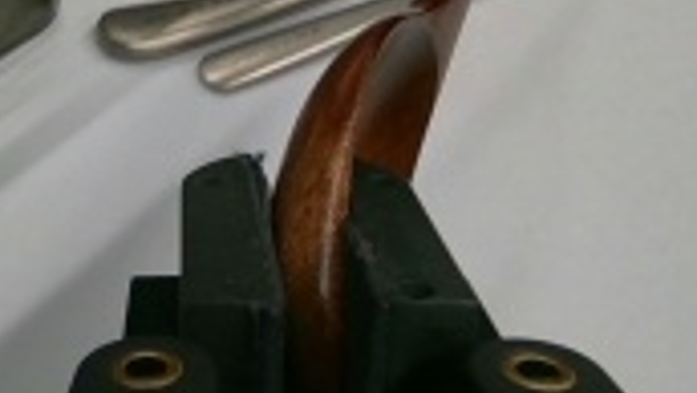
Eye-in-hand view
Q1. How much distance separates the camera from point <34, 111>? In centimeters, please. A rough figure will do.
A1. About 21 centimeters.

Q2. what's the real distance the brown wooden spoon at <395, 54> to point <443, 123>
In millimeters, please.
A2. About 123 millimeters.

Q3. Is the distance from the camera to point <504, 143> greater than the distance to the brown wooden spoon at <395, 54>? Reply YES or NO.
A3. YES.

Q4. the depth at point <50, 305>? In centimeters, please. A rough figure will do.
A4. About 18 centimeters.

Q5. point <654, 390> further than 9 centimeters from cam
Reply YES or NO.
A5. YES.

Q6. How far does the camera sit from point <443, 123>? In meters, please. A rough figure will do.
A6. About 0.25 meters.

